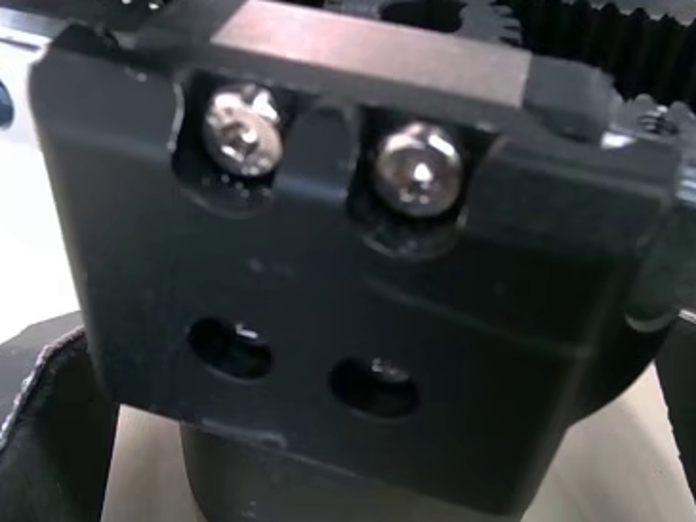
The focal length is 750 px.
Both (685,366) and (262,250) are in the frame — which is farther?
(685,366)

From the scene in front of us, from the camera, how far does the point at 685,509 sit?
98 mm

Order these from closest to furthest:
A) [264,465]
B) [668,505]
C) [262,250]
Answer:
[262,250] → [264,465] → [668,505]

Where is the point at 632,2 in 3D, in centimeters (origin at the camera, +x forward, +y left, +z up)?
(6.5, -2.4, 2.2)

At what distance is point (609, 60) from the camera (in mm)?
67

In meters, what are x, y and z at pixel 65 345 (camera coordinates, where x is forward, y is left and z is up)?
(0.076, 0.029, -0.009)

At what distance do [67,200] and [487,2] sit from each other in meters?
0.04

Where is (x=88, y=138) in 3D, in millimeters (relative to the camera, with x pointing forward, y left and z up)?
(46, 16, 8)

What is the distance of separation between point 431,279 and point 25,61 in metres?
0.04

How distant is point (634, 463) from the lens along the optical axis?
0.10m

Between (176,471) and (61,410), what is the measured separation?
0.089ft

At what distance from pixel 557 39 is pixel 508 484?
3.9cm

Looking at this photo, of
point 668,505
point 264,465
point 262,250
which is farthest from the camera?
point 668,505

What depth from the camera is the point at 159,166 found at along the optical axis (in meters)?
0.05

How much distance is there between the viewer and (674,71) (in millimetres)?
66

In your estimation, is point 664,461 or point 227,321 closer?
point 227,321

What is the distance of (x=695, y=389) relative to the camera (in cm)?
8.6

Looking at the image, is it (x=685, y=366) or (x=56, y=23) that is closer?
(x=56, y=23)

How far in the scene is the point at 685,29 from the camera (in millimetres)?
64

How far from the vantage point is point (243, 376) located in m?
0.05

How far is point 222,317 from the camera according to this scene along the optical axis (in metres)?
0.05

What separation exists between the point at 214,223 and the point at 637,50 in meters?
0.04

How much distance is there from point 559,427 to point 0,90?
51 mm
